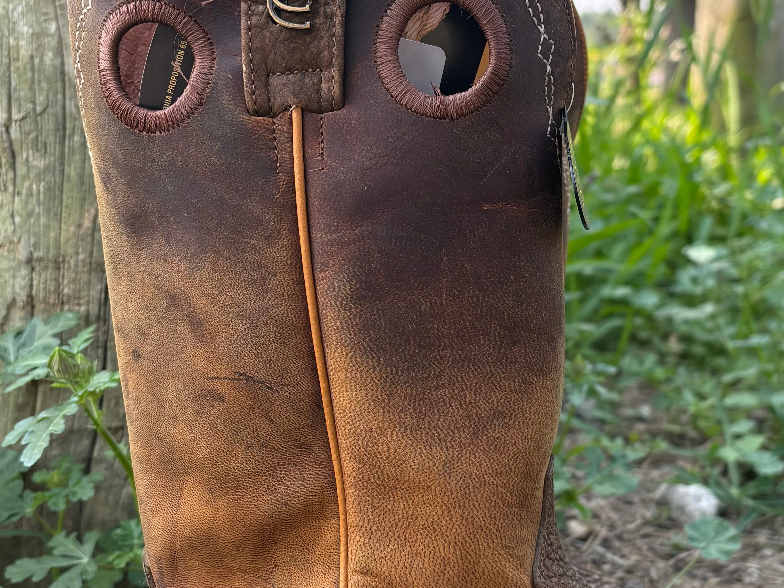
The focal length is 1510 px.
Operator: Camera-to-tan leather piping at <340, 509> range? Answer in a sentence.
Robot: I'd say 19 inches.
Operator: How much distance separates the camera from the brown leather cowboy boot at <424, 484>? Tell me briefly.
Robot: Roughly 19 inches from the viewpoint.
